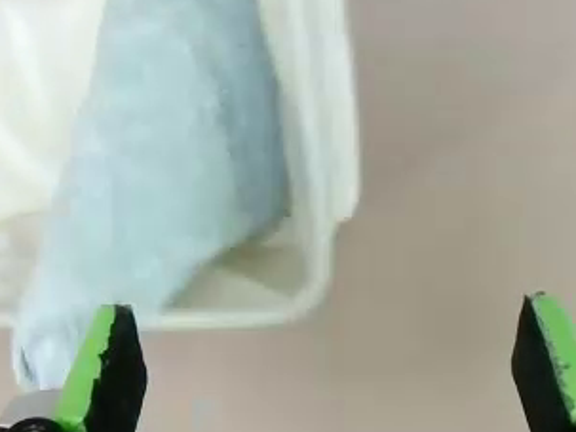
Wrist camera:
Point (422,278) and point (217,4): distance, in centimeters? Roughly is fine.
22 centimeters
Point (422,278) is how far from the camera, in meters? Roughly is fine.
0.43 meters
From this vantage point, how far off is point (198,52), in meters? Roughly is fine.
0.32 meters
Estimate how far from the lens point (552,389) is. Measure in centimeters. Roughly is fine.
11 centimeters
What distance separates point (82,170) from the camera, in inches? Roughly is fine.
11 inches
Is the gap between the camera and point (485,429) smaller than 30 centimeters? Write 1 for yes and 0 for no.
0
